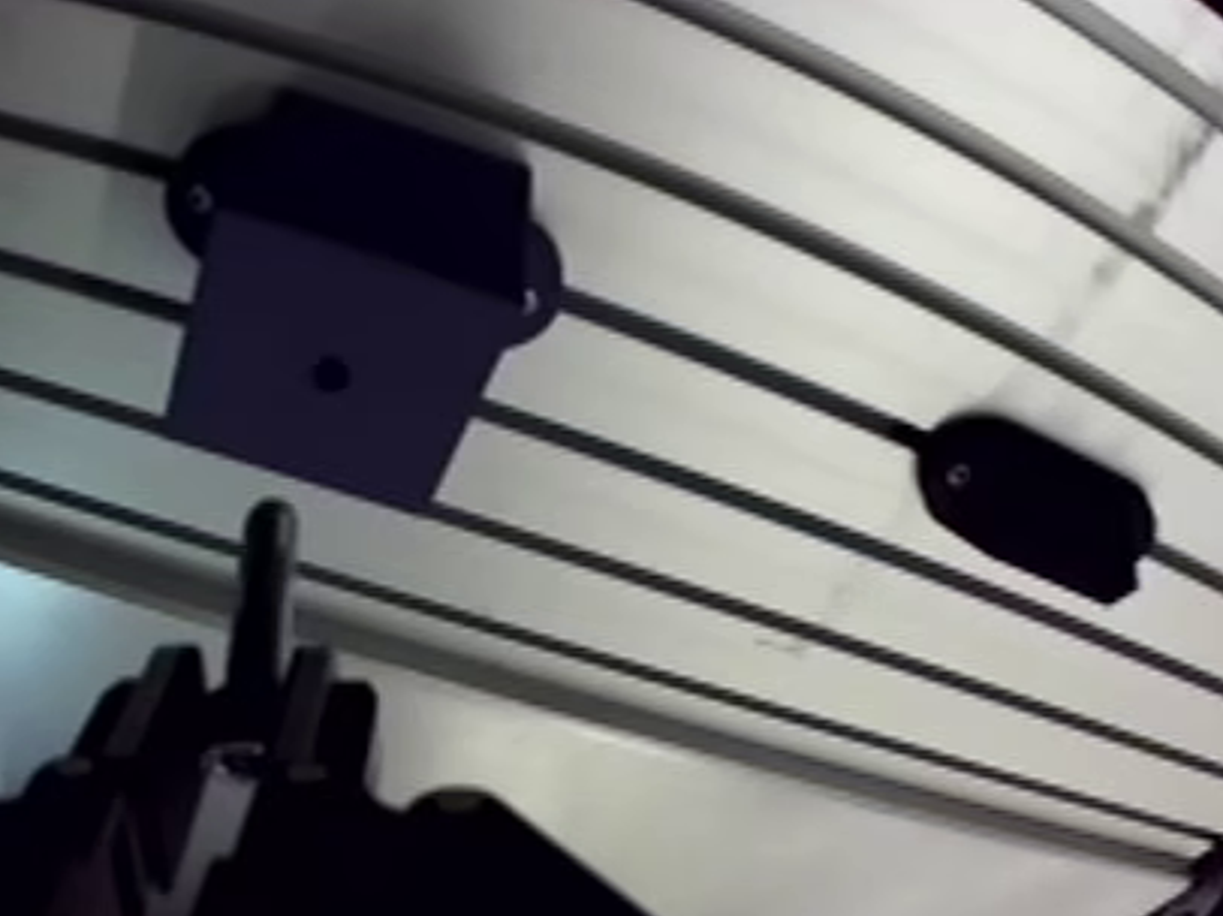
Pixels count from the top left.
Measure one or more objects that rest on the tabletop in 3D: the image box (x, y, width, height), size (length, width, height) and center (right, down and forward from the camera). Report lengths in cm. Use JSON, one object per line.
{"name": "dark box with hole", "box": [169, 93, 391, 416], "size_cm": [10.5, 7.3, 7.1], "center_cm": [-7.0, -4.8, 29.9]}
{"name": "black plastic part", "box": [916, 416, 241, 187], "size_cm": [9.9, 3.3, 3.8], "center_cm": [15.2, 1.3, 37.6]}

